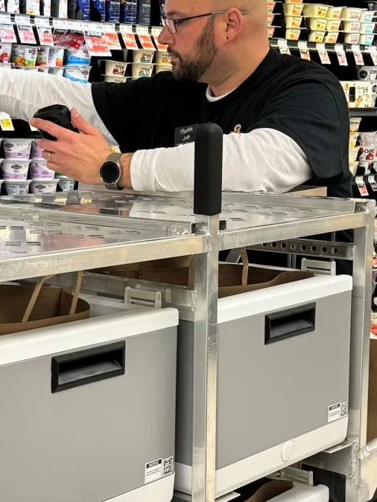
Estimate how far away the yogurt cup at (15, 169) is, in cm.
331.8
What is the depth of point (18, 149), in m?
3.301
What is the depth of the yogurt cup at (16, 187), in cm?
334.0
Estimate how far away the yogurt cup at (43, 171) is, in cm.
340.2
